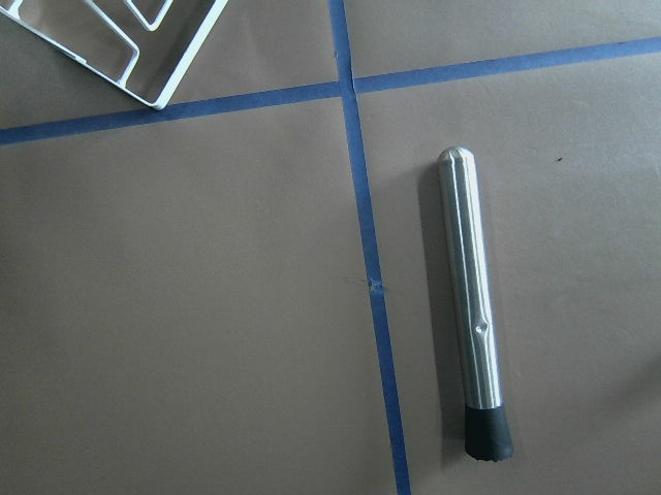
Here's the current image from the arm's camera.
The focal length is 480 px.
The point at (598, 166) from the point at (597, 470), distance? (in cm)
Around 22.0 cm.
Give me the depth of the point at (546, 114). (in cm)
Around 32.2 cm.
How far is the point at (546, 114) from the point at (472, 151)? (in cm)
Around 5.6 cm.
